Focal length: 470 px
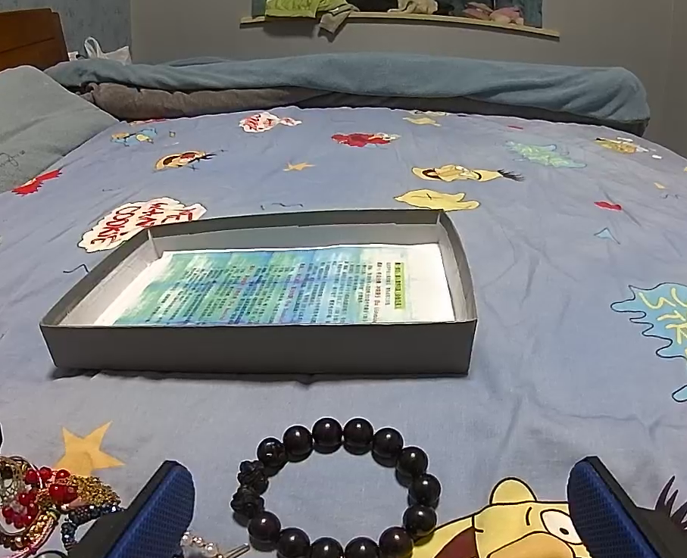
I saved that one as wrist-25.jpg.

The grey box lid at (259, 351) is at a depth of 10 inches.
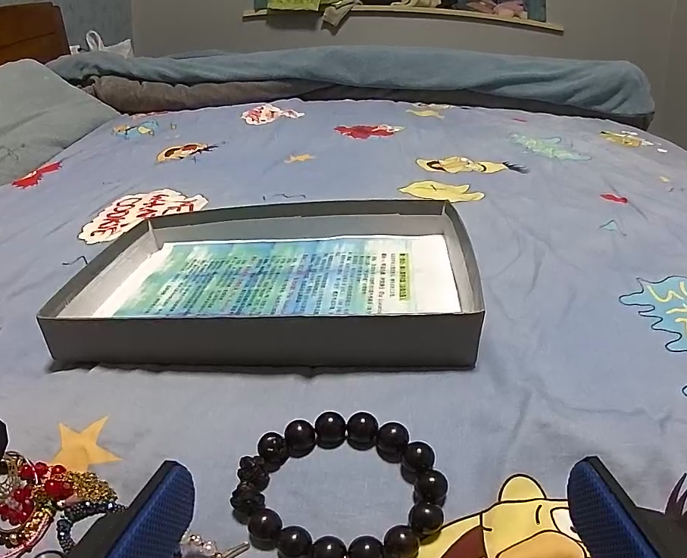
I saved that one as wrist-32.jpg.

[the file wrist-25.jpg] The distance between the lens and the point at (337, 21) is 83 inches.
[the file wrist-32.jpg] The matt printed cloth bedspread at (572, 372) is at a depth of 10 inches.
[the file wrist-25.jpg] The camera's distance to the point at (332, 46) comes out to 87 inches.
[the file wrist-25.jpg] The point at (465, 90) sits 46 inches from the camera.
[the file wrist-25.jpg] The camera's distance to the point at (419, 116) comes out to 44 inches.
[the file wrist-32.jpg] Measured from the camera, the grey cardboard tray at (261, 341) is 10 inches away.
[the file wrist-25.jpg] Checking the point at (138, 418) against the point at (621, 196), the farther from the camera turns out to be the point at (621, 196).
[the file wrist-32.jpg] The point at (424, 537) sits 7 inches from the camera.
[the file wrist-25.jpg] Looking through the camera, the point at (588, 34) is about 78 inches away.
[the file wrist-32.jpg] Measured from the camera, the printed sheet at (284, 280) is 14 inches away.
